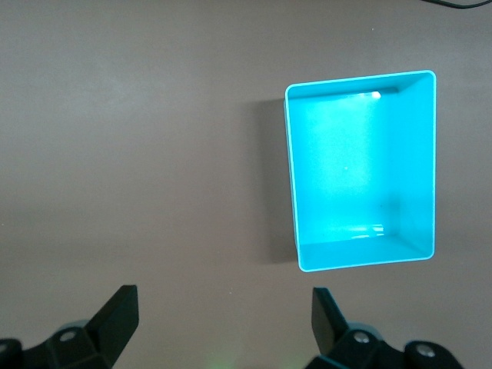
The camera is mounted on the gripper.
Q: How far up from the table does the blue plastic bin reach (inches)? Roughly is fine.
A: 4
